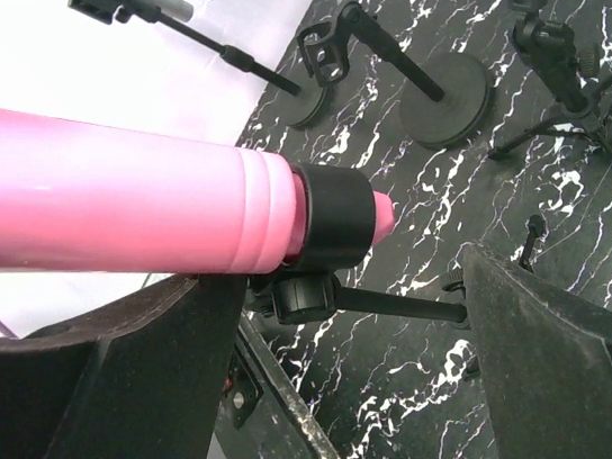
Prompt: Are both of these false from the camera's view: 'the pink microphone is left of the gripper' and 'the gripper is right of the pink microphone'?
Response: no

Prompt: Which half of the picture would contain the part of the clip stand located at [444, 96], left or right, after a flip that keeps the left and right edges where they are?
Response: right

